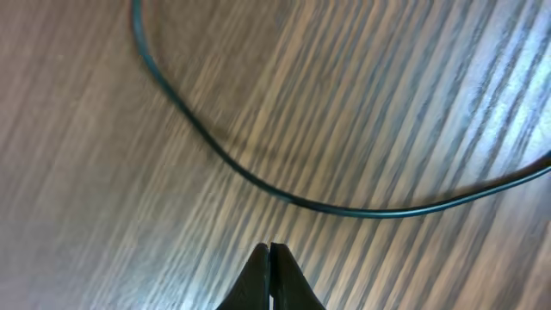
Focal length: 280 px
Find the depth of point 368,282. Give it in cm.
about 12 cm
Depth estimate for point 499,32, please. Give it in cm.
about 12 cm
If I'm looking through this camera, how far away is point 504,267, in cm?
about 11 cm
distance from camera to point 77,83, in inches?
about 5 in
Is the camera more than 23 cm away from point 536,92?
no
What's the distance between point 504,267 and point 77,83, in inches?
about 8 in
